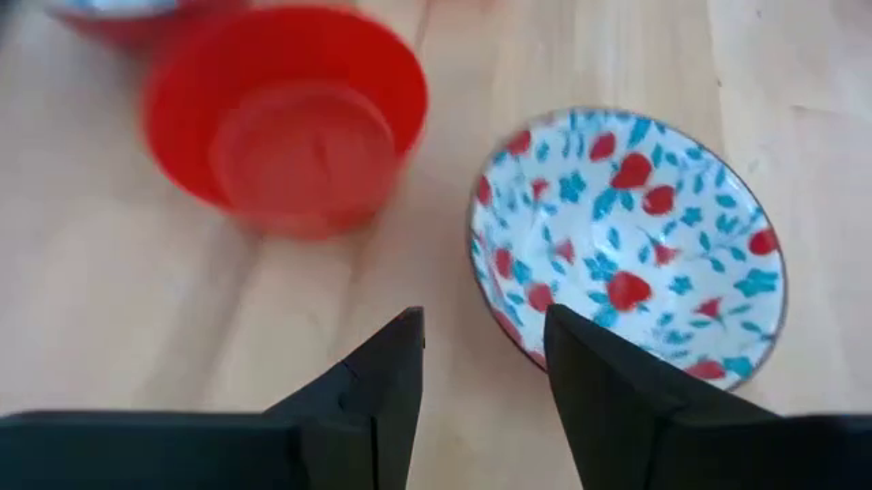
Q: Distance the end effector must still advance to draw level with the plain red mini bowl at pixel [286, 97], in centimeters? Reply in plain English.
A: Ignoring sideways offset, the plain red mini bowl at pixel [286, 97] is ahead of the fingertips along the gripper's pointing direction by 15.4 centimeters.
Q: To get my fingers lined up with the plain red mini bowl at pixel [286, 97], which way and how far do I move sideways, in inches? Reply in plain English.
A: To line the gripper up with the plain red mini bowl at pixel [286, 97], it needs to move 3.7 inches left.
